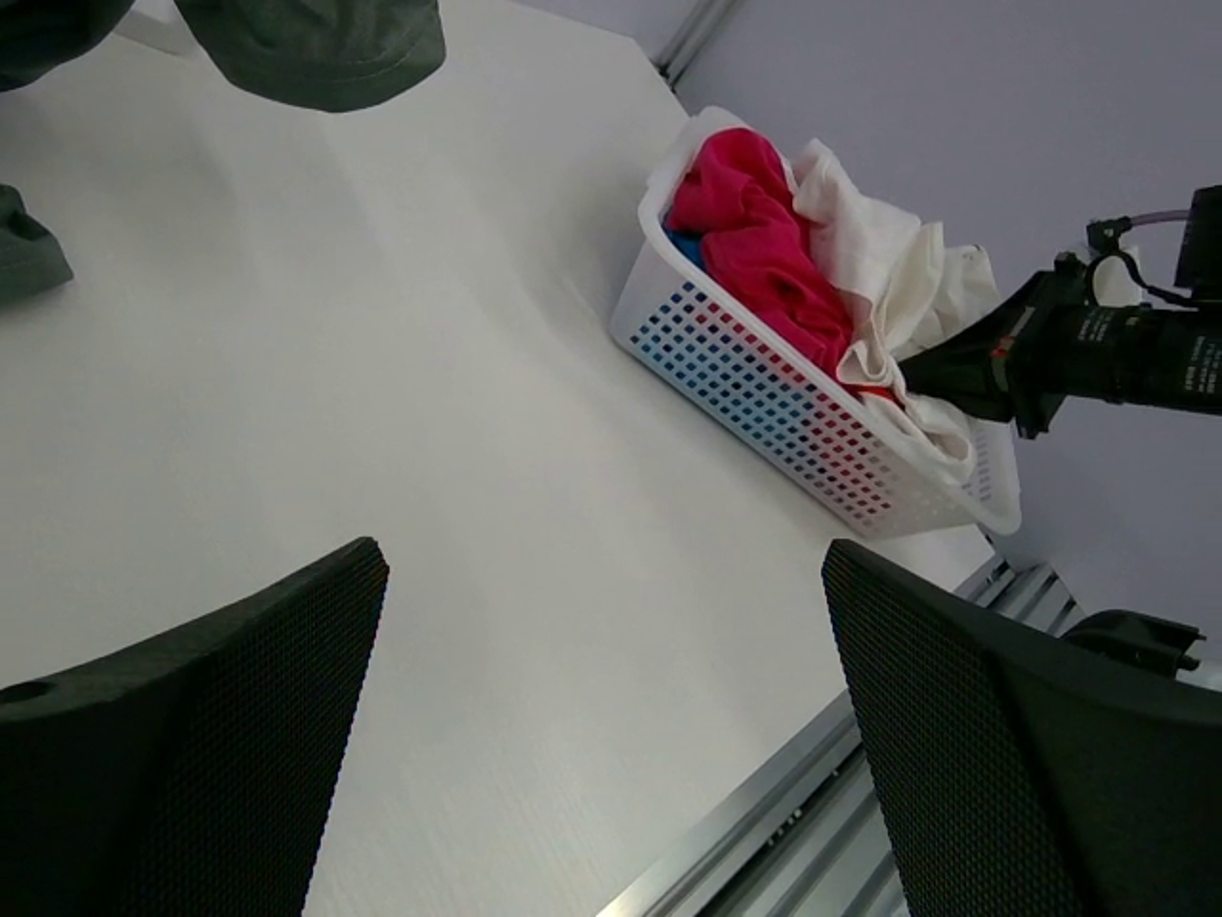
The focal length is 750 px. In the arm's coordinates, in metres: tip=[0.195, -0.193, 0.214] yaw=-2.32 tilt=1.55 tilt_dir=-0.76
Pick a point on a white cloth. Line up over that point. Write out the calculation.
White cloth: at (913, 291)
Where the gripper would land: (312, 796)
Offset right in the picture: about 0.281 m
Offset up in the picture: about 0.339 m
Picture right, in the arm's axes = (cos(yaw), sin(yaw)) = (cos(-2.32), sin(-2.32)) = (-0.681, -0.732)
Picture up, in the arm's axes = (-sin(yaw), cos(yaw)) = (0.732, -0.681)
Move = offset right * picture right + offset up * picture up = 0.281 * (-0.681, -0.732) + 0.339 * (0.732, -0.681) = (0.057, -0.437) m
Target = tip + move = (0.195, -0.193) + (0.057, -0.437) = (0.252, -0.630) m
Distance to move = sqrt(0.057^2 + (-0.437)^2) = 0.441 m
Already lined up (within 0.02 m)? 0.441 >= 0.02, so no
